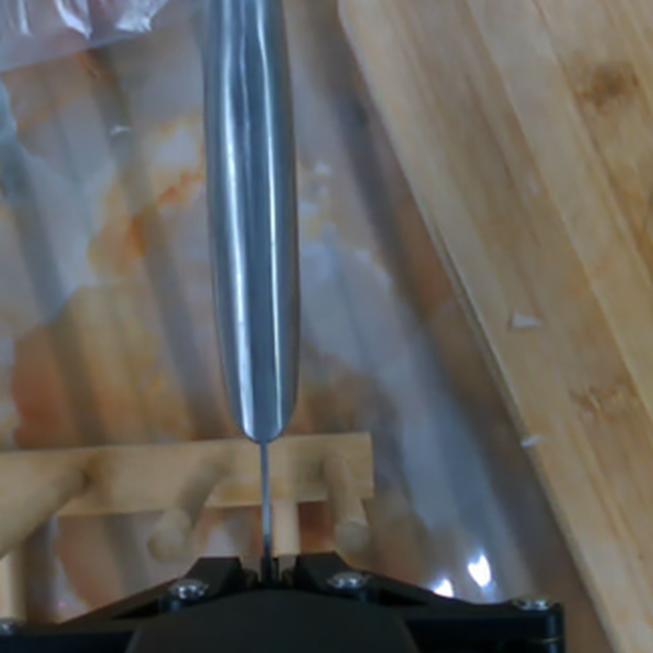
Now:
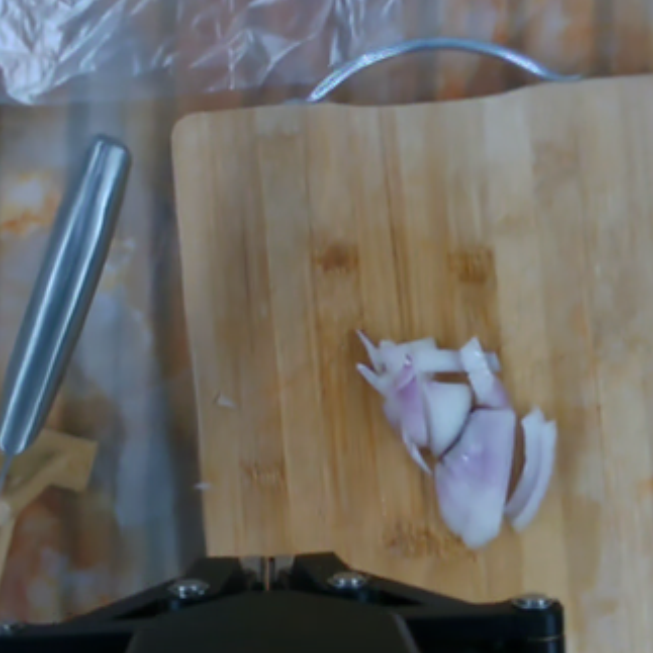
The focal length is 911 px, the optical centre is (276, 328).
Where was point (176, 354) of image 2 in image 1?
[429, 286]
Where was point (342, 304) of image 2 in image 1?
[636, 142]
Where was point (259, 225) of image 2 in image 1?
[493, 78]
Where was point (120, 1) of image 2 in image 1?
out of view
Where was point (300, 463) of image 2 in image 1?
[649, 368]
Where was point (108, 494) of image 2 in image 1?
[400, 493]
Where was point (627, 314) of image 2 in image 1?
out of view
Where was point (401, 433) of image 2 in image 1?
out of view
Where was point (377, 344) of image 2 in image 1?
out of view
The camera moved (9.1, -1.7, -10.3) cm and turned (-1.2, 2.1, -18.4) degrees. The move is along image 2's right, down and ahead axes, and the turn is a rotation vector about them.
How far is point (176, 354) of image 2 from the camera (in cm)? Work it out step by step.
In image 1: (429, 286)
Lens distortion: small
Corrected for the turn = (429, 286) rotated by (1.2, -2.1, 18.4) degrees = (404, 312)
Shift in x = 404 - 176 = 228 px
Pixels from centre = 404 - 276 = 128 px
Depth = (focal length * move right - pixels from centre * move ahead) / shift = (911 * 9.1 - 128 * (-10.3)) / 228 = (8290.1 - (-1318.4)) / 228 = 9608.5 / 228 = 42.1 cm
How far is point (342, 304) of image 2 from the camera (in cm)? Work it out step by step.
In image 1: (636, 142)
Lens distortion: small
Corrected for the turn = (636, 142) rotated by (1.2, -2.1, 18.4) degrees = (642, 242)
Shift in x = 642 - 342 = 300 px
Pixels from centre = 642 - 276 = 366 px
Depth = (focal length * move right - pixels from centre * move ahead) / shift = (911 * 9.1 - 366 * (-10.3)) / 300 = (8290.1 - (-3769.8)) / 300 = 12059.9 / 300 = 40.2 cm
